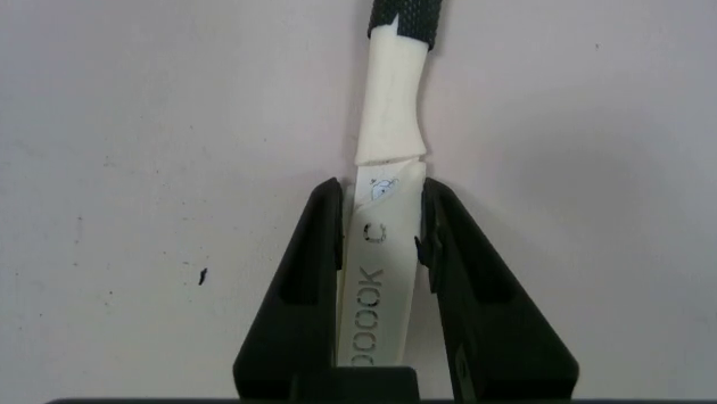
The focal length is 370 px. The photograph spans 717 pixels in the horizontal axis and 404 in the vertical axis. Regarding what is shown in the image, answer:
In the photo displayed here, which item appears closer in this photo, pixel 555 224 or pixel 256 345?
pixel 256 345

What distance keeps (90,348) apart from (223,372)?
46 millimetres

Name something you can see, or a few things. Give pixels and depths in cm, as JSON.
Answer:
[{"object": "knife", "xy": [389, 122], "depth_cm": 11.0}]

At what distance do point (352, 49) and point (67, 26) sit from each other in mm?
96

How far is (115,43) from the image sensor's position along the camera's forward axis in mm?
122

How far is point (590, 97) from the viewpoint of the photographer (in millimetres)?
119

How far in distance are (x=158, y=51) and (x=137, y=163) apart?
38 millimetres

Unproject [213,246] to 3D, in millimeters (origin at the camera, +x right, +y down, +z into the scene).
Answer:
(-48, 15, 121)

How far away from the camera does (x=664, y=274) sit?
0.118 meters

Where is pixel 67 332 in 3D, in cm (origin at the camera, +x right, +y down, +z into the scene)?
(-9.8, 4.4, 12.3)

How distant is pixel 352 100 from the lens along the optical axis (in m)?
0.120

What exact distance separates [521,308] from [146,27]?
0.454 feet

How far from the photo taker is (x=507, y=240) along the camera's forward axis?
119mm

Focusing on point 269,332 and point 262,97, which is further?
point 262,97

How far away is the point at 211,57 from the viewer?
122mm

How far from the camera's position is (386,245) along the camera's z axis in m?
0.116

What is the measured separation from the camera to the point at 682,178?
0.387ft
